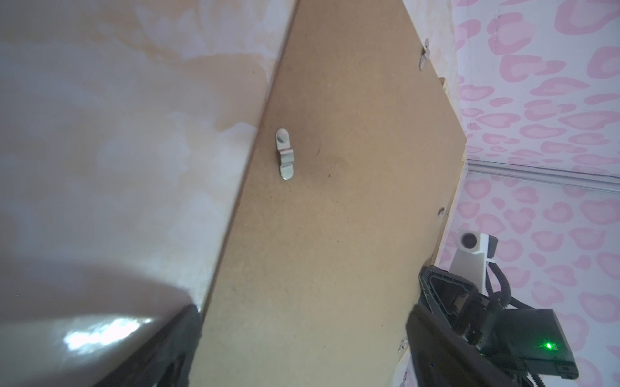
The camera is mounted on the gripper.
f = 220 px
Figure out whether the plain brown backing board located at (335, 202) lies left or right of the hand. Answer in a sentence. With the gripper as reference, the plain brown backing board located at (335, 202) sits to the right.
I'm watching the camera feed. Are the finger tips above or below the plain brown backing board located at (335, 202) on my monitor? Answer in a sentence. In the camera image, the finger tips are below the plain brown backing board located at (335, 202).
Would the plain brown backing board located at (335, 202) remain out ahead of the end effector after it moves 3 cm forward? Yep
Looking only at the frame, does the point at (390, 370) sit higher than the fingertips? Nope.
